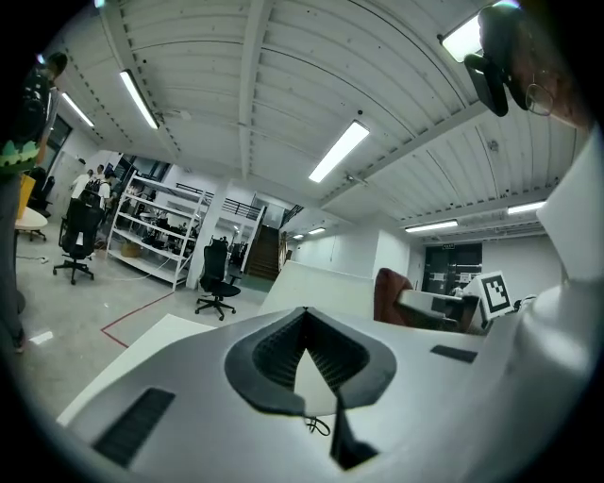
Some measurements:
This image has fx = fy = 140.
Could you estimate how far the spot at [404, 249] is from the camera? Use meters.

3.35

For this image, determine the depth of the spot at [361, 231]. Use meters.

3.62

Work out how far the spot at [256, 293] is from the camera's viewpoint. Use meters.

3.37

